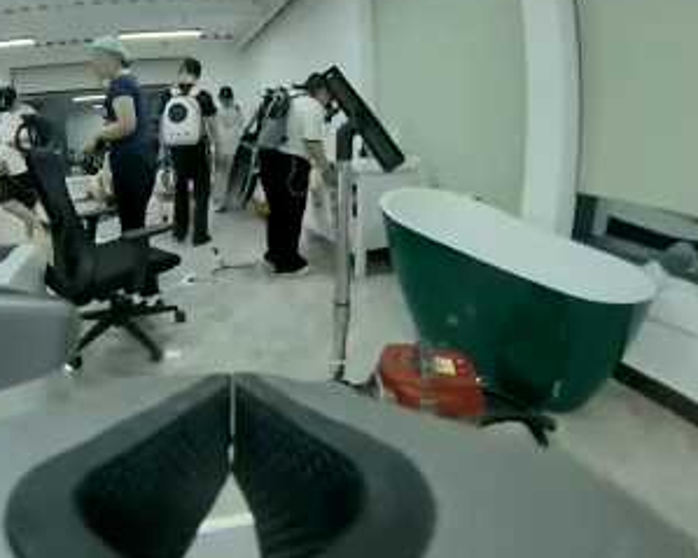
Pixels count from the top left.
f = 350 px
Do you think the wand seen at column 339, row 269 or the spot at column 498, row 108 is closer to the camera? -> The wand seen at column 339, row 269
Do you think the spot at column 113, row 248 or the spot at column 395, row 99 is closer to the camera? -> The spot at column 113, row 248
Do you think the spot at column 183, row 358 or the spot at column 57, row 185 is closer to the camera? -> The spot at column 57, row 185
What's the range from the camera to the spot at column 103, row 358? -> About 1.41m
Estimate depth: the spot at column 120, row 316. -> About 1.50m
